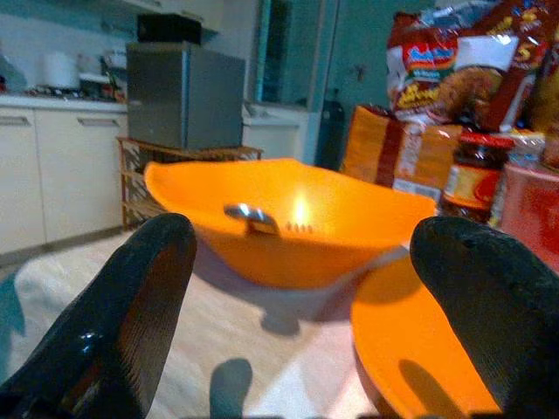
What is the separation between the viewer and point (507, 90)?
434 millimetres

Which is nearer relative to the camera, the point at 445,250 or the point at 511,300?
the point at 511,300

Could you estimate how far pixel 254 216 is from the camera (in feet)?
0.431

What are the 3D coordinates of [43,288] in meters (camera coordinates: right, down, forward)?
(-0.144, 0.052, 0.216)

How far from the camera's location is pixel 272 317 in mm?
201

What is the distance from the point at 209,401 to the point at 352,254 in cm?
9.2

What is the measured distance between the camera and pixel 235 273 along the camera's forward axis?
24.4 centimetres

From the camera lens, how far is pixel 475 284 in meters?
0.075

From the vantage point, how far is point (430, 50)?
1.587 feet

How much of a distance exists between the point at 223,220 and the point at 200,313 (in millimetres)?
62

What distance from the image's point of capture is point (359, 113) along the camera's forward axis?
1.813 feet

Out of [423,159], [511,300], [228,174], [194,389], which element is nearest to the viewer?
[511,300]

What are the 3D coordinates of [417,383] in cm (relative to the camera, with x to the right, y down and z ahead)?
(5.8, 7.6, 14.8)

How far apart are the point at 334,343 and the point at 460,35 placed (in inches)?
17.56

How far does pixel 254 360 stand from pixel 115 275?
11.9cm

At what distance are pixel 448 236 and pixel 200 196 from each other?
8.55 inches

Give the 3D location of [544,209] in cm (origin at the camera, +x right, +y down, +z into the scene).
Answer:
(24.2, 0.7, 32.1)

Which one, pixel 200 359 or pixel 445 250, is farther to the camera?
pixel 200 359

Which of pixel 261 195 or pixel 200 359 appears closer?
pixel 200 359

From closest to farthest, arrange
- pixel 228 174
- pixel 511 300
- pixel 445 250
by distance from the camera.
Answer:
pixel 511 300, pixel 445 250, pixel 228 174

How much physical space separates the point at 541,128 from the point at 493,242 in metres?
0.505

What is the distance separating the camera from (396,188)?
21.01 inches

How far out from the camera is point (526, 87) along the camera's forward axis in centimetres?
43.2
